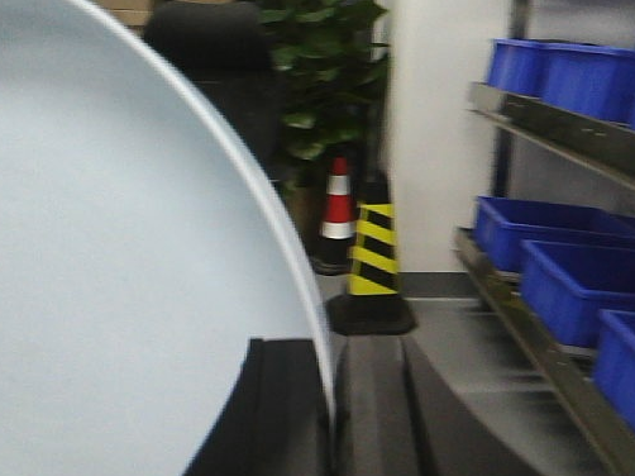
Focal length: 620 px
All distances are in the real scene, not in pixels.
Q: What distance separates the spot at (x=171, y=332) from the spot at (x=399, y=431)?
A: ~7.5 centimetres
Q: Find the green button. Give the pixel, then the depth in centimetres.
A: green button not visible
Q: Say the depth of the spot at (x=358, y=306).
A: ~236.5 centimetres
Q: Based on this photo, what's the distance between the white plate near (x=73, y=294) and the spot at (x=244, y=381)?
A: ~7.6 centimetres
